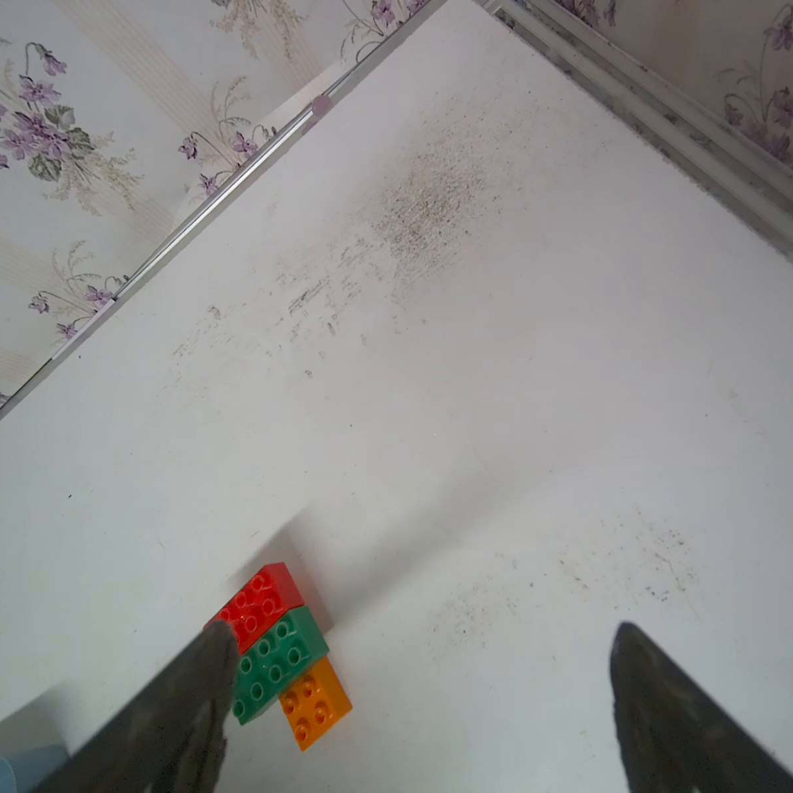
Suppose I mirror this picture across its vertical axis. Would the red brick @ (258, 604) then appear on the left or right?
right
Would it be wrong to say the gripper is to the right of the green brick @ (280, 663) in the wrist camera image?
no
Suppose someone nudged the red brick @ (258, 604) farther from the gripper. In the camera's view, would it shift left or right?
left
